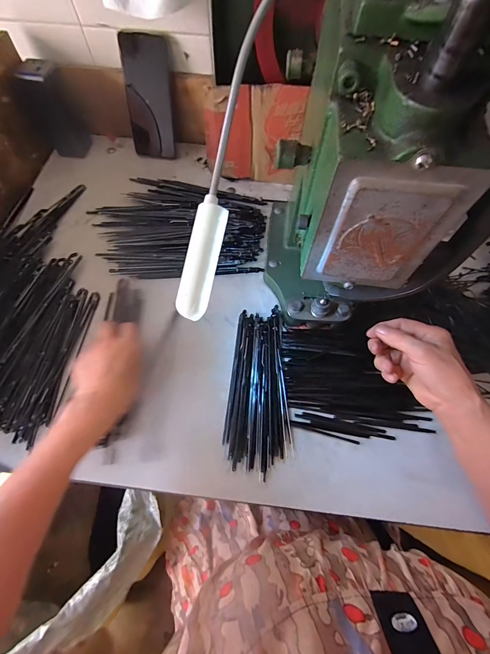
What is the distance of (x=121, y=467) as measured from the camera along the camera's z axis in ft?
1.102

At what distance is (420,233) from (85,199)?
51.3 cm

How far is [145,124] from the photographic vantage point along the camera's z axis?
51.7 centimetres

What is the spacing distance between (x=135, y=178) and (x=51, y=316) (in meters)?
0.284

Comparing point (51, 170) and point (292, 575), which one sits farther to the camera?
point (51, 170)

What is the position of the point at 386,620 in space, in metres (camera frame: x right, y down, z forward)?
(0.094, 0.195, 0.198)

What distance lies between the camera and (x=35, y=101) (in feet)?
1.515

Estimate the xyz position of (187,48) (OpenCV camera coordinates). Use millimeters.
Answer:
(-86, -420, 448)

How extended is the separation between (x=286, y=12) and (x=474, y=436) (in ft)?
1.646

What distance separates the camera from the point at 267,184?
52.2 centimetres

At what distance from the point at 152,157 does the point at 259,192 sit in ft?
0.711

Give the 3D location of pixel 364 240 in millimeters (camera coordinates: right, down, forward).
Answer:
(86, -62, 214)

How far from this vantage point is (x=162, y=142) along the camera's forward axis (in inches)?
21.20

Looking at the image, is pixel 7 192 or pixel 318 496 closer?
pixel 318 496

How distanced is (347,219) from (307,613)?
0.873 feet

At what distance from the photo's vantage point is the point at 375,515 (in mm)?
324

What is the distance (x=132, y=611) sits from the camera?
0.655m

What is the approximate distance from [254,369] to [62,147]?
0.517m

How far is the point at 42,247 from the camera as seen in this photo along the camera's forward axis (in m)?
0.442

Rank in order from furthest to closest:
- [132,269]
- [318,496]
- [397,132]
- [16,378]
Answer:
[132,269]
[16,378]
[318,496]
[397,132]

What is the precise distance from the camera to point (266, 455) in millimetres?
337

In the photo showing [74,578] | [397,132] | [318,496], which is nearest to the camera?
[397,132]

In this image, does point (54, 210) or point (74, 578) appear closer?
point (54, 210)
